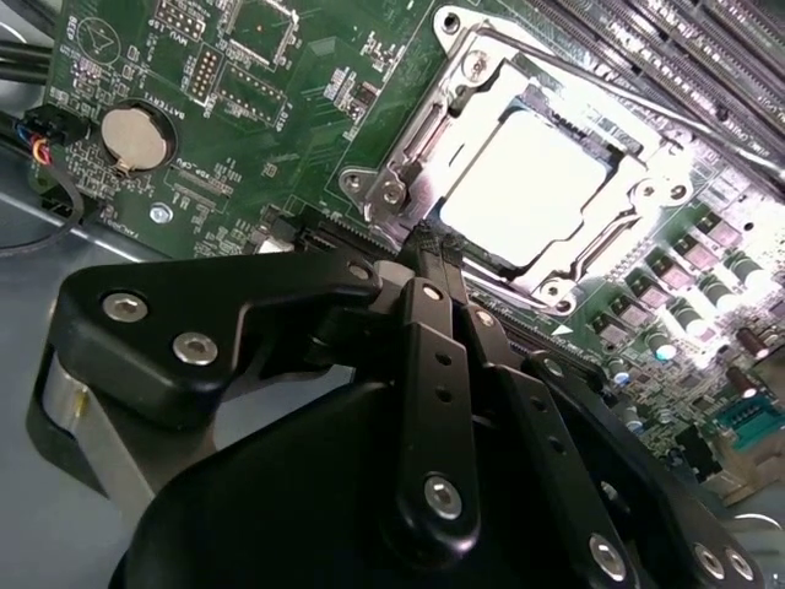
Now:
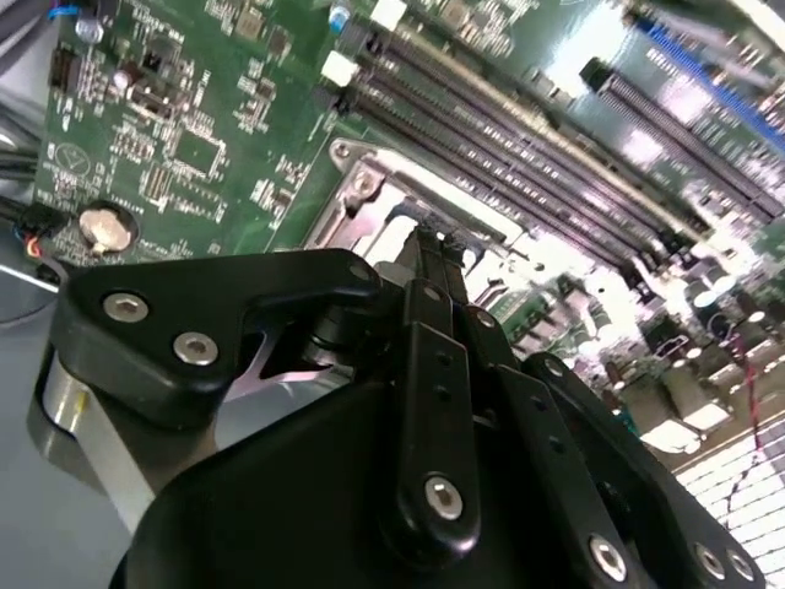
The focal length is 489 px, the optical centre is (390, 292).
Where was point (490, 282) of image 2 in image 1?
[617, 213]
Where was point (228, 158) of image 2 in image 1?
[301, 37]
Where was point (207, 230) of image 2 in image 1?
[264, 143]
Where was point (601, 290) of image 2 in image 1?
[749, 226]
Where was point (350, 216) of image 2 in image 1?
[452, 115]
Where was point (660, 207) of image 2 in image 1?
out of view
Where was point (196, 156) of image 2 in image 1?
[260, 33]
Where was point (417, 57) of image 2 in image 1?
out of view
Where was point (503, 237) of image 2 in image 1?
[639, 148]
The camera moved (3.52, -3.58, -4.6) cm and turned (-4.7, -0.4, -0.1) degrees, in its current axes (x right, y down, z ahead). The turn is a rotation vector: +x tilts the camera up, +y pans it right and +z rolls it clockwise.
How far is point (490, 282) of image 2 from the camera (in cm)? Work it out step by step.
Same point in image 1: (617, 213)
Lens distortion: small
Without the rotation = (617, 213) rotated by (4.7, 0.4, 0.1) degrees = (625, 171)
Shift in x = 625 - 490 = 135 px
Pixels from centre = 625 - 390 = 235 px
Depth = (focal length * move right - pixels from centre * move ahead) / shift = (489 * 3.52 - 235 * (-4.6)) / 135 = (1721.28 - (-1081)) / 135 = 2802.28 / 135 = 20.8 cm
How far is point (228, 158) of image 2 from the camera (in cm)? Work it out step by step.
Same point in image 1: (301, 37)
Lens distortion: small
Without the rotation = (301, 37) rotated by (4.7, 0.4, 0.1) degrees = (301, -16)
Shift in y = -16 - 158 = -174 px
Pixels from centre = -16 - 292 = -308 px
Depth = (focal length * move down - pixels from centre * move ahead) / shift = (489 * (-3.58) - (-308) * (-4.6)) / (-174) = (-1750.62 - 1416.8) / (-174) = -3167.42 / (-174) = 18.2 cm
